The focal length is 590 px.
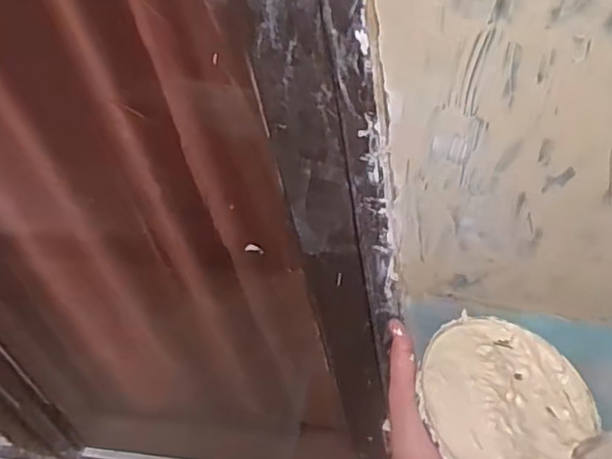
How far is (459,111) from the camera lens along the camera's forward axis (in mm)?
492

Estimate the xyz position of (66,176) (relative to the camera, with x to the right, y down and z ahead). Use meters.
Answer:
(-0.447, -0.102, 1.192)

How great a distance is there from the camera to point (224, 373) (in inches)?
52.75

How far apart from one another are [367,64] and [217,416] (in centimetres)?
102.5

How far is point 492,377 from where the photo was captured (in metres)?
0.458

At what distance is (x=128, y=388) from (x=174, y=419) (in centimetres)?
11.6

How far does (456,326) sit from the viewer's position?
49.5cm

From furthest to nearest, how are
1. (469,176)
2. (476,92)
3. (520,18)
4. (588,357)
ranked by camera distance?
(588,357)
(469,176)
(476,92)
(520,18)

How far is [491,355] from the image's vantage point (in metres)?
0.475

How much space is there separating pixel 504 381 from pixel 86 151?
0.947 m

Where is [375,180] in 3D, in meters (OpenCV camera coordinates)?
(0.068, -0.048, 0.572)

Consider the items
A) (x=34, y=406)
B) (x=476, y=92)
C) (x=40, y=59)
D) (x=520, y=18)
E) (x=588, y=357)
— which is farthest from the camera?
(x=34, y=406)

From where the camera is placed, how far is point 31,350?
45.45 inches

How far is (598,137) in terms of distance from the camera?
1.553ft

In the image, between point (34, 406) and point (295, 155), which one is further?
point (34, 406)

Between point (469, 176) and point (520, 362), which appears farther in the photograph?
point (469, 176)

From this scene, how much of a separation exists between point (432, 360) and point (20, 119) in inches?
35.52

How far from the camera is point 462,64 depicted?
462 mm

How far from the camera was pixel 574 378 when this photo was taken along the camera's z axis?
0.476 meters

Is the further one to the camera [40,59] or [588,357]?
[40,59]

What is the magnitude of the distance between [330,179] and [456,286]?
0.185 m

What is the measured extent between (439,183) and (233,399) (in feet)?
3.063

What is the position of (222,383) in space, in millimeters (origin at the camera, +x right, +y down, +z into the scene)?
(-176, 336, 1341)
